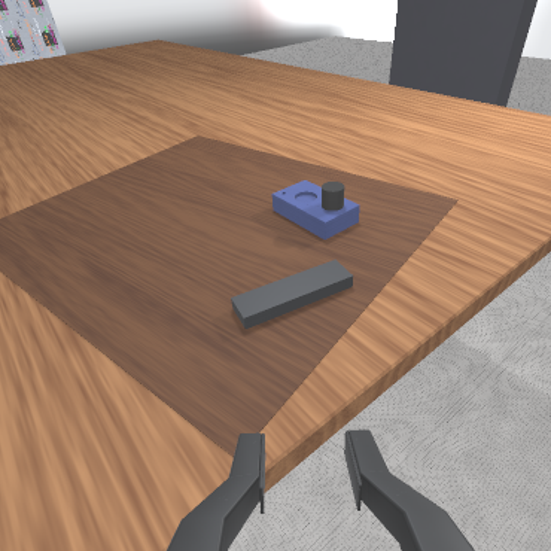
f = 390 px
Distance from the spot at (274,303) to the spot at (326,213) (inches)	5.5 in
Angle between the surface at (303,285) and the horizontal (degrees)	1 degree
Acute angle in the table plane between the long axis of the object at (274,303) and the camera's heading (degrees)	67 degrees
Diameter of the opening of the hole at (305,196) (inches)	1.0 in
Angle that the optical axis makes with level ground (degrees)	38 degrees
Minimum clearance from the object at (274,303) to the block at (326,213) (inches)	2.1 in
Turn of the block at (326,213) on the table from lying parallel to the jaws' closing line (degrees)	53 degrees
